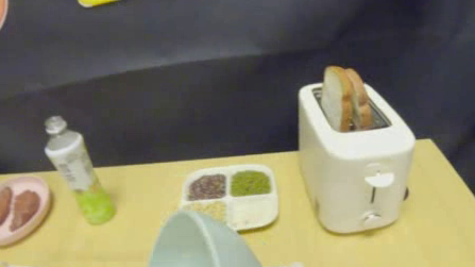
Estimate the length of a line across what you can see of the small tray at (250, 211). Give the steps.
Physical size ~ 16.1 cm
Edge pixels: (179, 204), (276, 193)
Apparent size = sqrt((276 - 179)**2 + (204 - 193)**2) = 98 px
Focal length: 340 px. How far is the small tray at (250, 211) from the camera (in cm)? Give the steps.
Depth = focal length * physical size / apparent size = 340 * 16.1 / 98 = 55.9 cm
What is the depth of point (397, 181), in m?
0.428
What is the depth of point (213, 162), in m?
0.661
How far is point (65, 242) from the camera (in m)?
0.471
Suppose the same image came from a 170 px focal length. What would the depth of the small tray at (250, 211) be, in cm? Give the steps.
Depth = focal length * physical size / apparent size = 170 * 16.1 / 98 = 27.9 cm
